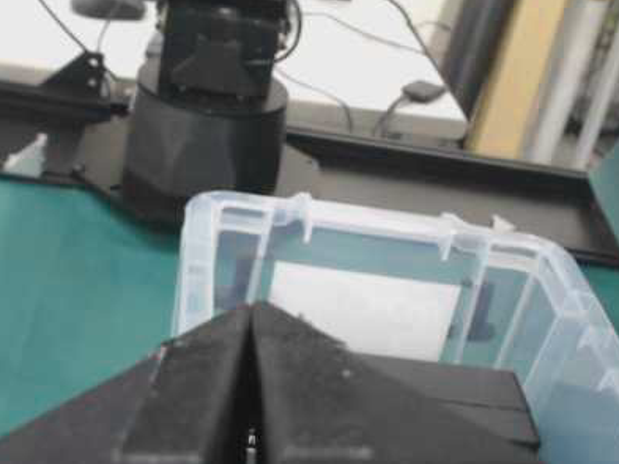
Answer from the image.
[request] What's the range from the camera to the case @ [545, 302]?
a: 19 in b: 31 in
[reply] a: 19 in
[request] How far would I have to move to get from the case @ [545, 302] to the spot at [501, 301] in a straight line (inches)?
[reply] 1 in
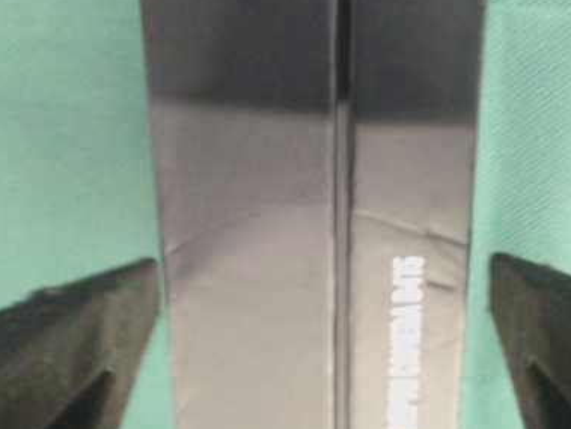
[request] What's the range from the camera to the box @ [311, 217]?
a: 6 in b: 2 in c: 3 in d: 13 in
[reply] a: 6 in
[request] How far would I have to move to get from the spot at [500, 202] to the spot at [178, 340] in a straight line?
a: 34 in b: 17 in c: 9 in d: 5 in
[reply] d: 5 in
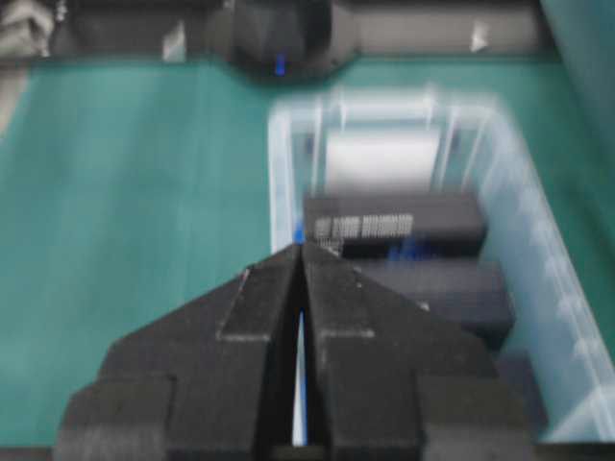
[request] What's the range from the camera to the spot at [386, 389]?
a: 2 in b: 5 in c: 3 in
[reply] c: 3 in
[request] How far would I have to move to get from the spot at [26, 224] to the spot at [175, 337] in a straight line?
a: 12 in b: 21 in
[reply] b: 21 in
